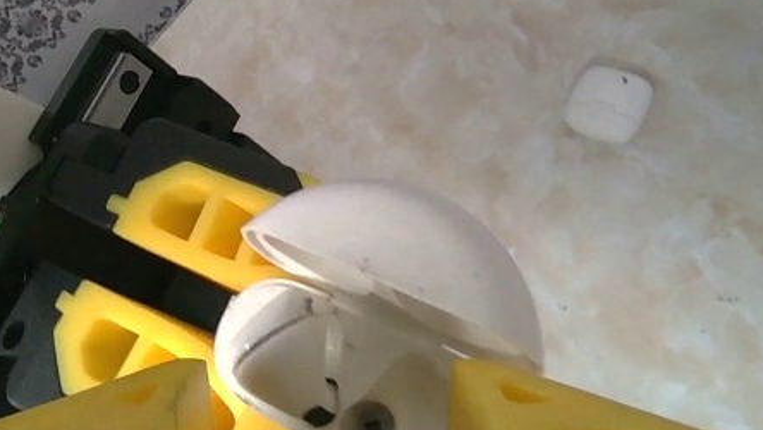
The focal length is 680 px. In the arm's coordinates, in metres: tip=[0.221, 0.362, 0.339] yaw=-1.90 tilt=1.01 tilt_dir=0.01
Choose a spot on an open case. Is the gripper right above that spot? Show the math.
Open case: pixel (411, 267)
Going straight down, the gripper lands at: (346, 395)
Offset right in the image ≈ 0.015 m
Offset up in the image ≈ 0.015 m
Image right, in the arm's axes = (cos(yaw), sin(yaw)) = (cos(-1.90), sin(-1.90)) = (-0.323, -0.946)
Image up, in the arm's axes = (-sin(yaw), cos(yaw)) = (0.946, -0.323)
Move = offset right × image right + offset up × image up = 0.015 × (-0.323, -0.946) + 0.015 × (0.946, -0.323) = (0.009, -0.019) m
Goal = tip + move = (0.221, 0.362) + (0.009, -0.019) = (0.230, 0.343) m
Distance to move = √(0.009² + (-0.019)²) = 0.021 m
Lined up (within 0.02 m)? 0.021 ≥ 0.02, so no
